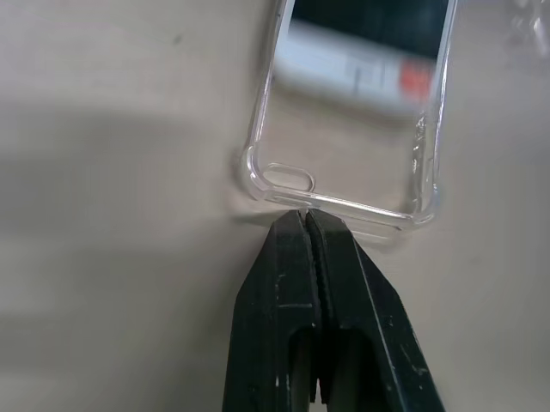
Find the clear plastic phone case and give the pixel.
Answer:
(344,176)

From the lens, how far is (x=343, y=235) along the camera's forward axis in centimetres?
7.7

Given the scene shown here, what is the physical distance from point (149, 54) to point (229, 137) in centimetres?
3.7

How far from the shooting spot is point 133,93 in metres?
0.101

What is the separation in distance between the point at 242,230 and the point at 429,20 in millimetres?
90

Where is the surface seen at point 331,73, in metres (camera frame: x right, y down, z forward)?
(0.018, -0.042, 0.106)

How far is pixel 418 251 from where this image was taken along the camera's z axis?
107mm

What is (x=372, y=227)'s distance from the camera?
0.107 m

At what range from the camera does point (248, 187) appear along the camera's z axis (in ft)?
0.332

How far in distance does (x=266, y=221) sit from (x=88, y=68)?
0.232 feet

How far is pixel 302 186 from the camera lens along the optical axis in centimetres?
10.6

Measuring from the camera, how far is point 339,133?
110 mm

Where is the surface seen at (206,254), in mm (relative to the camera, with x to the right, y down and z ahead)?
(-19, 13, 96)

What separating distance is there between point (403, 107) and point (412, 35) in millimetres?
23

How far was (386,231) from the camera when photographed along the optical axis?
10.7 cm
